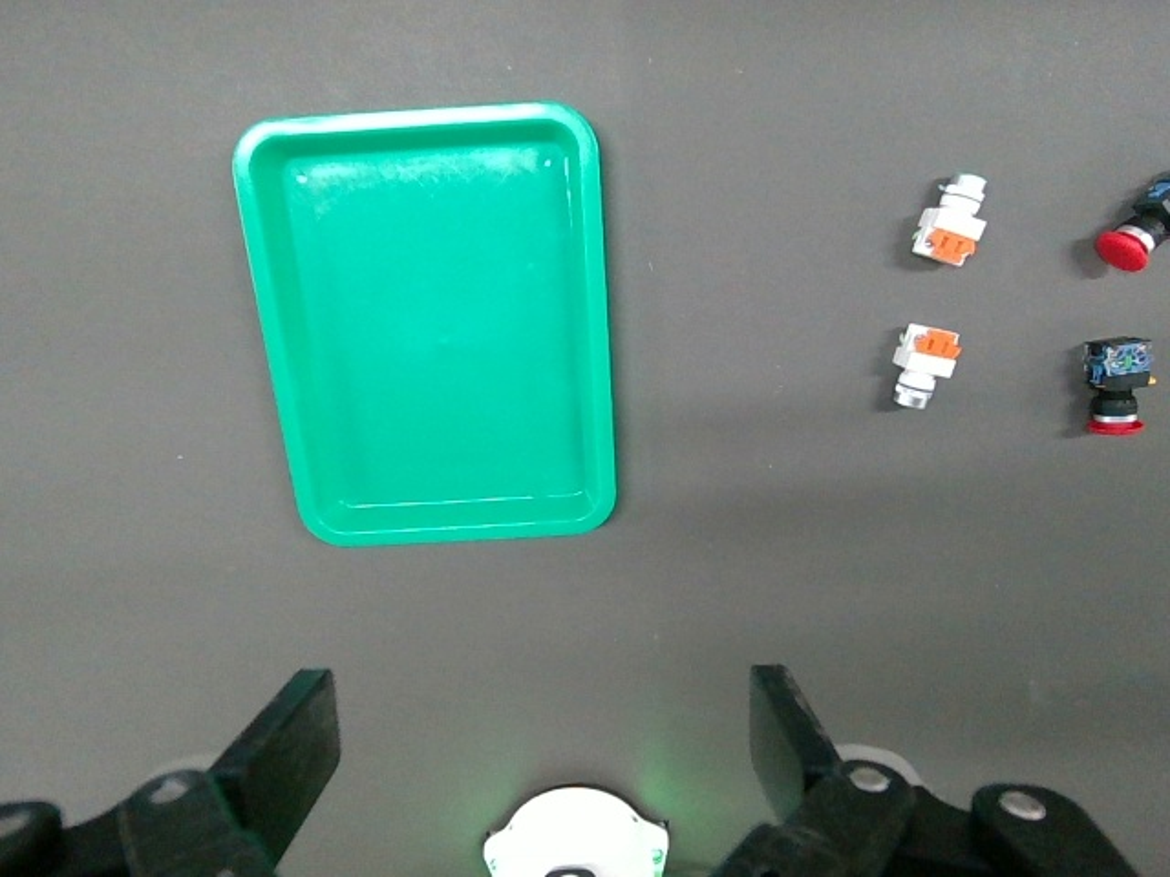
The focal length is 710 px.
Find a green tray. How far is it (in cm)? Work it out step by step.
Position in the image: (425, 242)
Edges: (413, 111), (437, 540)
Apparent span = √((437 - 413)² + (540 - 111)²) = 430 px
Actual span ≈ 33.1 cm
Distance from the camera = focal length × actual span / apparent span = 710 × 33.1 / 430 = 54.7 cm
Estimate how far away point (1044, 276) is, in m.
0.559
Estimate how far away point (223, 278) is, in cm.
55.8
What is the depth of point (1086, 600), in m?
0.647
